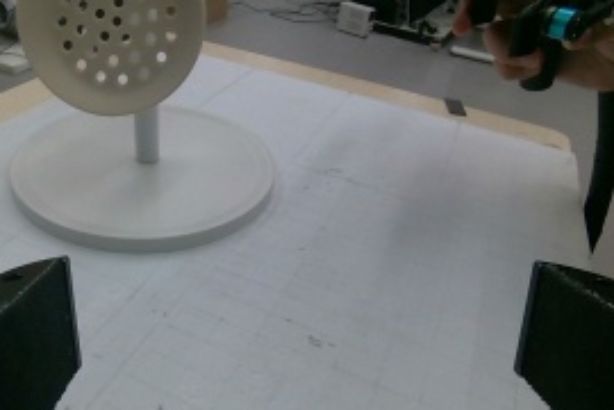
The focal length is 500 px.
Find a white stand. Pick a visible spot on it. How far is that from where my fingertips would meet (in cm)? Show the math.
Where the fingertips would meet: pixel (290, 287), depth ≈ 11.4 cm
White stand: pixel (119, 203), depth ≈ 35.5 cm
Forward = object depth - fingertip depth = 35.5 - 11.4 = 24.1 cm
Right of the fingertips ≈ -10.2 cm
Down from the fingertips ≈ -4.4 cm
Straight-line distance = √(forward² + right² + down²) = √(24.1² + (-10.2)² + (-4.4)²) = 26.5 cm
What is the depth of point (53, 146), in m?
0.41
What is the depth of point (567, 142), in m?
0.57
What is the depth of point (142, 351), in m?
0.27
